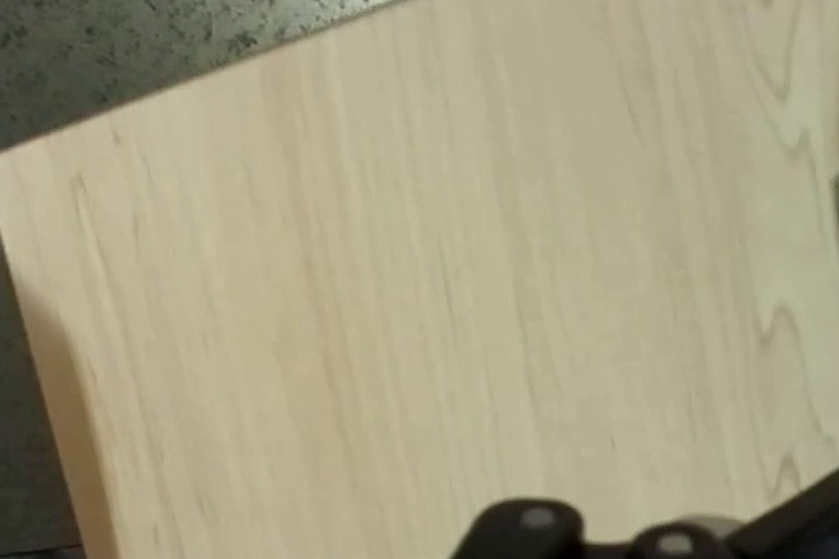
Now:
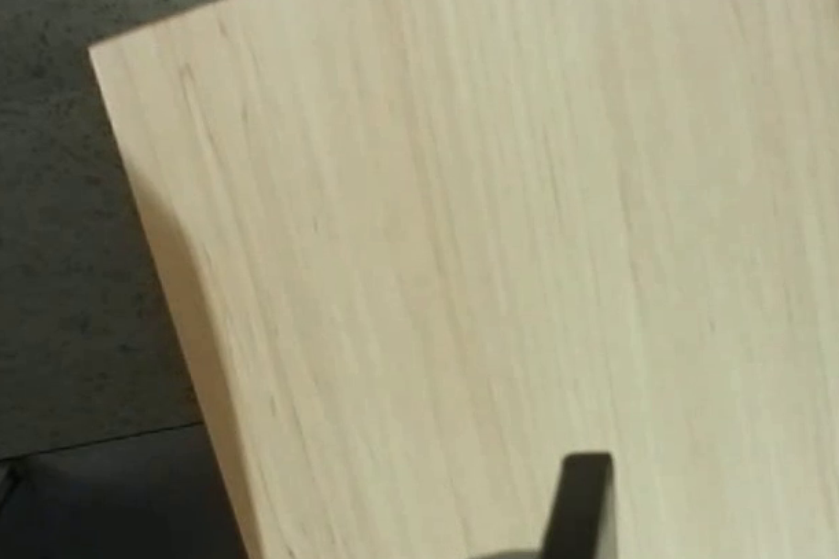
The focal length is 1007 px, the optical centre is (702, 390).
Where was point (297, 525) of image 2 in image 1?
out of view
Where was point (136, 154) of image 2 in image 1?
[28, 267]
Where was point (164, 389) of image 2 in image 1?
hidden
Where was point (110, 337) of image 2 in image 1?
hidden
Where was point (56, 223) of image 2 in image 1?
hidden
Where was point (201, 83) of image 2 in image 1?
[88, 195]
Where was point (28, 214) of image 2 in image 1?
hidden
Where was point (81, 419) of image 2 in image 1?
hidden
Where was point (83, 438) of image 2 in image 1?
hidden
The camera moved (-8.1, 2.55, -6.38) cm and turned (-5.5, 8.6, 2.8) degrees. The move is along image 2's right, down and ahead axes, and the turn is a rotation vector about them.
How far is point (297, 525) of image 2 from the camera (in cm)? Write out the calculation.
Match in image 1: out of view, so can't triangulate
Depth ≈ 41.6 cm
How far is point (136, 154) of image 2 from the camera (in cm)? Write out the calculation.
Match in image 1: (28, 267)
Lens distortion: small
With the camera's turn undone = (28, 267) rotated by (5.5, -8.6, -2.8) degrees = (-240, 187)
Parallax in x = -240 - 136 = -376 px
Pixels from centre = -240 - 702 = -942 px
Depth = (focal length × move right - pixels from centre × move ahead) / parallax = (1007 × (-8.1) - (-942) × (-6.38)) / (-376) = (-8156.7 - 6009.96) / (-376) = -14166.66 / (-376) = 37.7 cm
